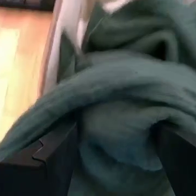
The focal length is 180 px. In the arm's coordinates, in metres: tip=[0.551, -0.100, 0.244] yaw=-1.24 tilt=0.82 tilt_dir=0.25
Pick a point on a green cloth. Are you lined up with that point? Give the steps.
Green cloth: pixel (122, 109)
Spot straight below the gripper: (116, 128)
Offset right in the image ≈ 0.000 m
Offset up in the image ≈ 0.006 m
Image right, in the arm's axes = (cos(yaw), sin(yaw)) = (cos(-1.24), sin(-1.24)) = (0.325, -0.946)
Image up, in the arm's axes = (-sin(yaw), cos(yaw)) = (0.946, 0.325)
Move = offset right * image right + offset up * image up = 0.000 * (0.325, -0.946) + 0.006 * (0.946, 0.325) = (0.006, 0.002) m
Target = tip + move = (0.551, -0.100) + (0.006, 0.002) = (0.557, -0.098) m
Distance to move = sqrt(0.006^2 + 0.002^2) = 0.006 m
Lined up (within 0.02 m)? 0.006 < 0.02, so yes
